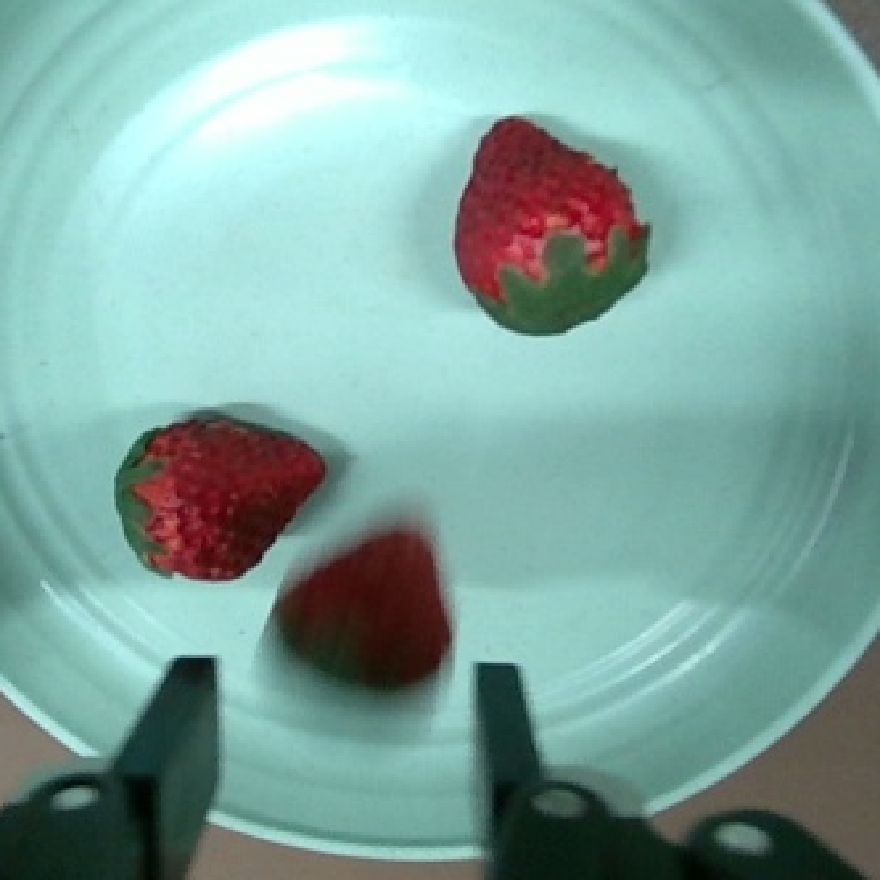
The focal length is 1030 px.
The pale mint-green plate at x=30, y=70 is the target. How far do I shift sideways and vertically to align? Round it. 5 centimetres left / 11 centimetres up
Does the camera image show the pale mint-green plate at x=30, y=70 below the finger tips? no
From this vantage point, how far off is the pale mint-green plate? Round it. 18 centimetres
